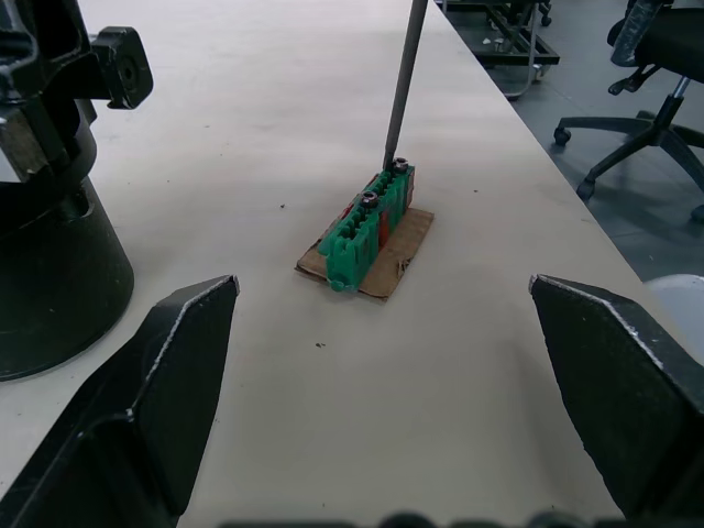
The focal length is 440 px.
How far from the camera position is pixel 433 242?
133mm

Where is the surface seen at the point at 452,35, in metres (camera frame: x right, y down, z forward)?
(0.065, -0.146, 0.276)

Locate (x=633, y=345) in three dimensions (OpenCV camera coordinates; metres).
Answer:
(0.043, 0.013, 0.065)

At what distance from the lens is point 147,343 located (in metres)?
0.066

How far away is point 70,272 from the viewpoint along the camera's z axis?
0.301ft

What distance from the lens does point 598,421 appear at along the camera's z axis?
73mm

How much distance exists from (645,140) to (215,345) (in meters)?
1.442

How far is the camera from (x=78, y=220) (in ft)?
0.296

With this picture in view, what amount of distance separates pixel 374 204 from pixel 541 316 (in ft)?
0.165

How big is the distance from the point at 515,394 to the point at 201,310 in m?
0.069

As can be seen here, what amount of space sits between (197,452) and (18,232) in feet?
0.168

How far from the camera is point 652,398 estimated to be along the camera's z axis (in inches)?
2.41

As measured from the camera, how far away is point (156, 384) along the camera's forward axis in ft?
0.201

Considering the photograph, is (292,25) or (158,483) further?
(292,25)

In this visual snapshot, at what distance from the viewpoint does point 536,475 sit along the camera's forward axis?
0.083 m

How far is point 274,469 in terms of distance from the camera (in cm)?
8.5

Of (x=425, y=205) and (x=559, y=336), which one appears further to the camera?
(x=425, y=205)

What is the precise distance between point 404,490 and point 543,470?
0.028m

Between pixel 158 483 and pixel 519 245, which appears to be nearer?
pixel 158 483

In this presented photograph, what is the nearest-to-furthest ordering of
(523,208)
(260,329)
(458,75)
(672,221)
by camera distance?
(260,329) < (523,208) < (458,75) < (672,221)

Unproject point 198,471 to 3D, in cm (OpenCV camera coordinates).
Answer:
(-2.7, 3.6, 7.6)

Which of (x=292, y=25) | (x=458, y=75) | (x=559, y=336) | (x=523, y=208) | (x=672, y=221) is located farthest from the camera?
(x=672, y=221)
